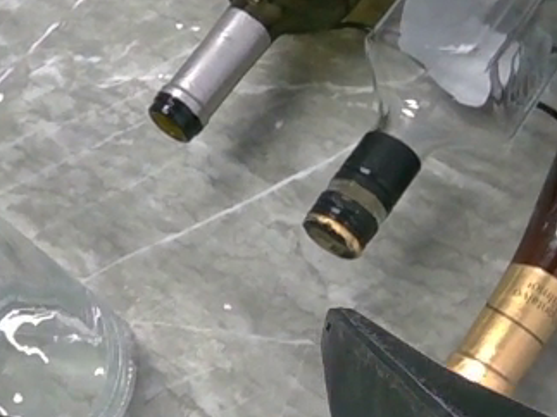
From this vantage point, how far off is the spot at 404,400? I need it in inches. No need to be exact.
about 4 in

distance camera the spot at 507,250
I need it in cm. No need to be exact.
about 39 cm

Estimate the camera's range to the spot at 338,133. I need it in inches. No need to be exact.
about 17 in

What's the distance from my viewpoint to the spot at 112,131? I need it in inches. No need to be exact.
about 17 in

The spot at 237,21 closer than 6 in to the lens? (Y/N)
N

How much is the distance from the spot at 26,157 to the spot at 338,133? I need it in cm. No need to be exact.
about 18 cm

